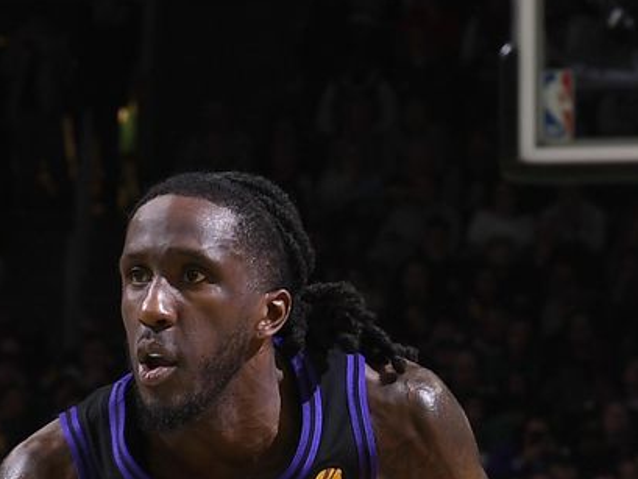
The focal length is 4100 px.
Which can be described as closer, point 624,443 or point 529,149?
point 529,149

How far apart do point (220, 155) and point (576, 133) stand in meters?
10.4

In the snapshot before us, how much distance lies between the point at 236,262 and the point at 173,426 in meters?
0.31

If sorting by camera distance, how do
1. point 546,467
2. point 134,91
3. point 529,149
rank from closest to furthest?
1. point 529,149
2. point 546,467
3. point 134,91

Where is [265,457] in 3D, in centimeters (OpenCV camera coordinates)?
(-9, 39, 727)

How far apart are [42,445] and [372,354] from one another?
2.29 feet

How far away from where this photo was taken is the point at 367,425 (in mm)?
7284

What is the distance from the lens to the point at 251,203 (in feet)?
23.8

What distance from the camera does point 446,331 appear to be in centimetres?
2122

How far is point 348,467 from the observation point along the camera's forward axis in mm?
7228

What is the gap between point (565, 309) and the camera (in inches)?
860

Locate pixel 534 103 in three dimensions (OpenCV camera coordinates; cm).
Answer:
(73, -46, 1388)

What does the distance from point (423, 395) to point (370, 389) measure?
0.33 feet

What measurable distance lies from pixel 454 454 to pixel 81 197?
60.9ft

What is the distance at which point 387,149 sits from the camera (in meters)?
24.5

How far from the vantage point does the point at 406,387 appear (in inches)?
291

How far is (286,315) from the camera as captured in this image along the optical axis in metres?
7.28

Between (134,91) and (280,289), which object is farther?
(134,91)

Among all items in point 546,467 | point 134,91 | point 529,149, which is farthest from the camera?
point 134,91

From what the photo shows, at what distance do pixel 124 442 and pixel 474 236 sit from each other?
15.7 meters

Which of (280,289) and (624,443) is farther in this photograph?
(624,443)

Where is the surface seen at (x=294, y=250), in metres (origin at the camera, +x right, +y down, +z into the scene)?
(-0.04, 0.02, 7.40)

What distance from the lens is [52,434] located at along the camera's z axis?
7.21 meters
